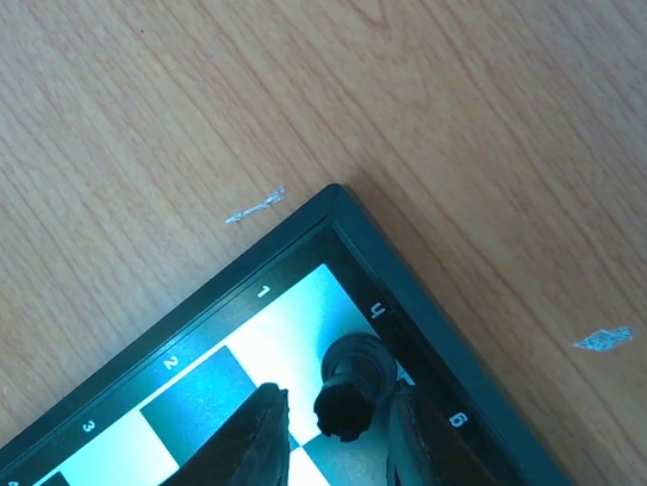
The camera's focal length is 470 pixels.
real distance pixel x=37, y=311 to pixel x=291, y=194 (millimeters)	90
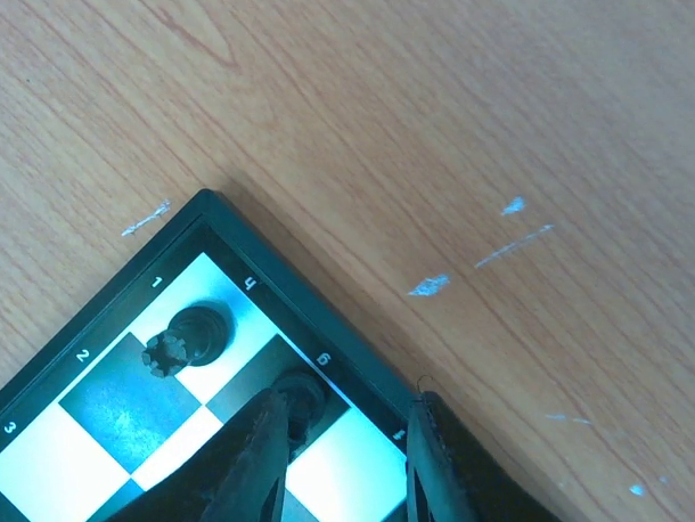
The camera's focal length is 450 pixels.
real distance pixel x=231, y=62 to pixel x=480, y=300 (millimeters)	114
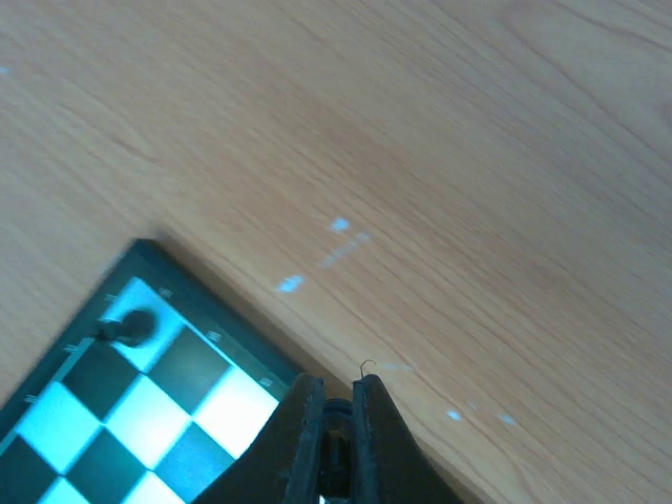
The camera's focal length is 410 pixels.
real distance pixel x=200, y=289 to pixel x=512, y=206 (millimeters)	156
